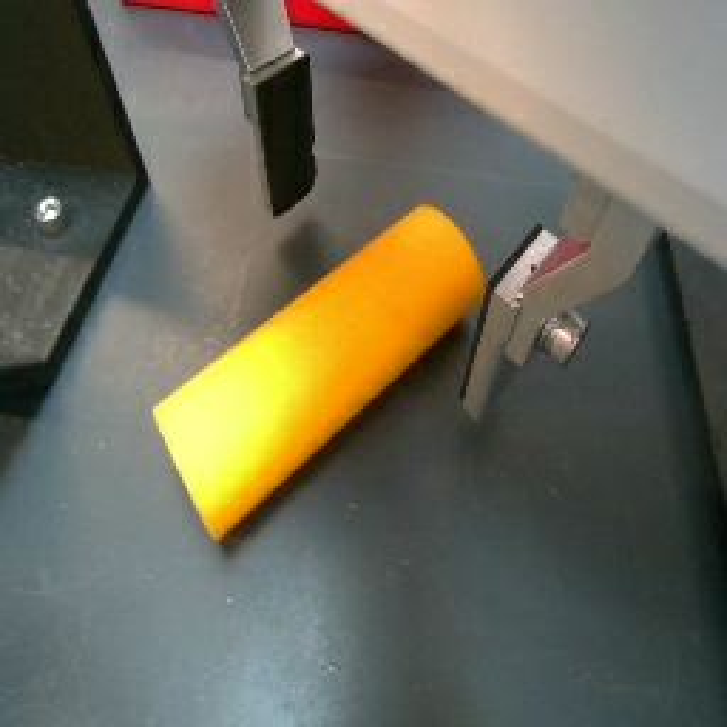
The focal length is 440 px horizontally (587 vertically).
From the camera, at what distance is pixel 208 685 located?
4.27 inches

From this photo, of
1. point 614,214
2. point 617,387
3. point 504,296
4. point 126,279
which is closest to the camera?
point 614,214

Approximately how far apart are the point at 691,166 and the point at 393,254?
0.286 feet

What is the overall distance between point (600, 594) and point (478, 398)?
0.050 m

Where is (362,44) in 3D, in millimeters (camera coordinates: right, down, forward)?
(4, -128, 235)

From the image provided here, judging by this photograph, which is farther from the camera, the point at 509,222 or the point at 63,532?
the point at 509,222

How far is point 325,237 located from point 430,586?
0.341 feet

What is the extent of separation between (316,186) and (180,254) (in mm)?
59

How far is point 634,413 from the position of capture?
139 mm

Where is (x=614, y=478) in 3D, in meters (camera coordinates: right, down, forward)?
(0.077, 0.026, 0.130)

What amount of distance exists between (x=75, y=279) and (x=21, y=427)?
4.2 centimetres

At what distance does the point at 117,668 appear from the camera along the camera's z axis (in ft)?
0.361

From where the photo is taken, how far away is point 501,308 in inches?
4.31

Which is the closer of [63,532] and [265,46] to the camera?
[63,532]

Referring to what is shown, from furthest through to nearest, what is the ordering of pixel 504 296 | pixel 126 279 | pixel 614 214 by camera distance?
pixel 126 279 → pixel 504 296 → pixel 614 214

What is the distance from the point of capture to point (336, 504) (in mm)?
128

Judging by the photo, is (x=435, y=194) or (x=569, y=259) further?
(x=435, y=194)

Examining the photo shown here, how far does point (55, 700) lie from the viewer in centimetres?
10.7

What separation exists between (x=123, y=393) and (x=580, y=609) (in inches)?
5.67

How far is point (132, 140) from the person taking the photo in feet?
0.573

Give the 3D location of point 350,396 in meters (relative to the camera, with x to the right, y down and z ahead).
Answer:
(-0.001, 0.007, 0.125)

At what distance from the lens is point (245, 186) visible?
7.36 inches

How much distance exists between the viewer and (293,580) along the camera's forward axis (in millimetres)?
119
